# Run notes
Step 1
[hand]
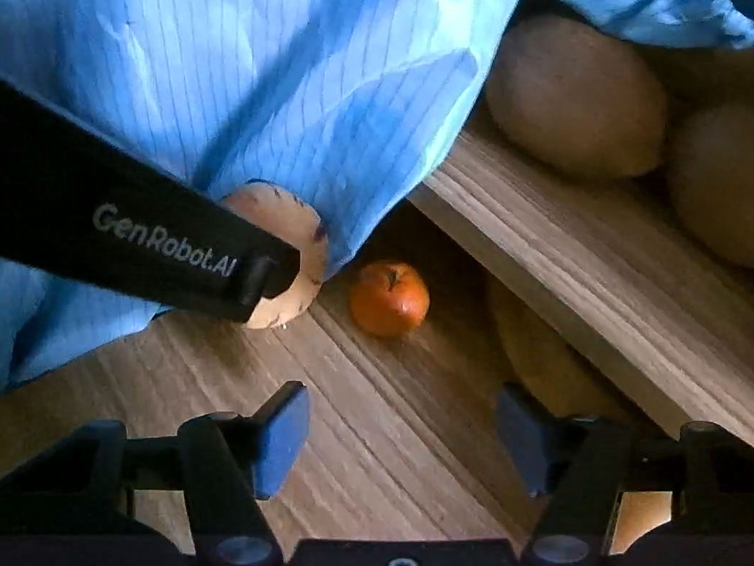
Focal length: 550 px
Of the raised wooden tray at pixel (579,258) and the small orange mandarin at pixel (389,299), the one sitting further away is the small orange mandarin.
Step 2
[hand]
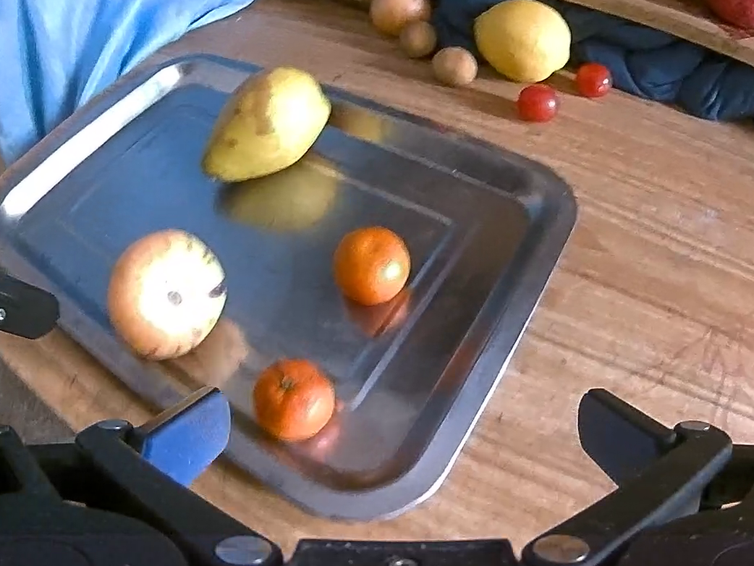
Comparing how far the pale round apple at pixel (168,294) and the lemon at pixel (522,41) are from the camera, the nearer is the pale round apple.
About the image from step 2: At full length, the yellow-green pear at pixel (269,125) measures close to 0.07 m.
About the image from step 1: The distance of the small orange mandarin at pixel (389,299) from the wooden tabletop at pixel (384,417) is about 0.04 m.
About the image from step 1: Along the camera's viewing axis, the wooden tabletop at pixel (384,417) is 0.18 m out.
